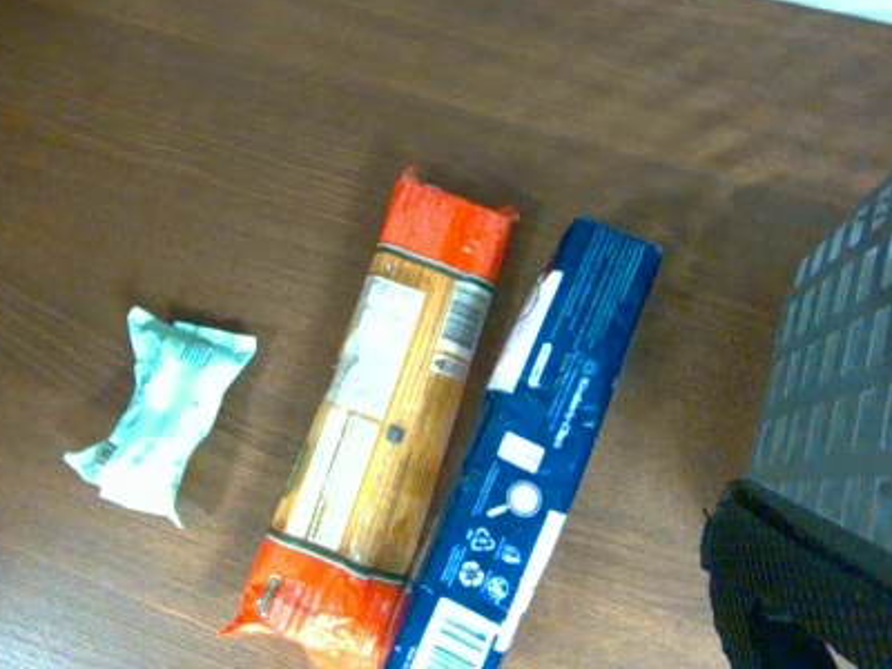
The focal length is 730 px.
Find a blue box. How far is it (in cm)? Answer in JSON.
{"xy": [565, 348], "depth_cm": 39.0}
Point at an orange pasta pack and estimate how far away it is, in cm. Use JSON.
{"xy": [346, 527], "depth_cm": 40.9}
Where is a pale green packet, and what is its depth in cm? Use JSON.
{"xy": [192, 357], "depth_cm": 44.9}
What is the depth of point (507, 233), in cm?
45.8
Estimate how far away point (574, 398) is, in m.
0.384
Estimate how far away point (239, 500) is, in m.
0.452
